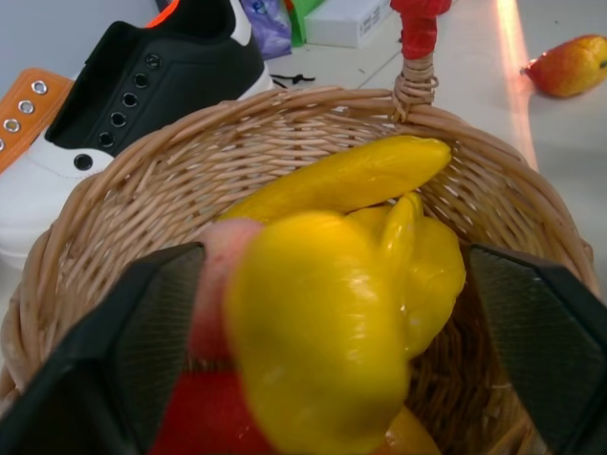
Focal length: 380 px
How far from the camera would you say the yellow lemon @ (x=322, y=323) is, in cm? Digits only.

9.8

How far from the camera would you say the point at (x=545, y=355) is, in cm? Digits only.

7.1

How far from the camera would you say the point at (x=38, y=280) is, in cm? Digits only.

14.0

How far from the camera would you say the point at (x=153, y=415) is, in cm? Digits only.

7.0

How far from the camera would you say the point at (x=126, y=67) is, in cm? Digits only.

27.3

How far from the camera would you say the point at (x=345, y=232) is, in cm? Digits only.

11.4

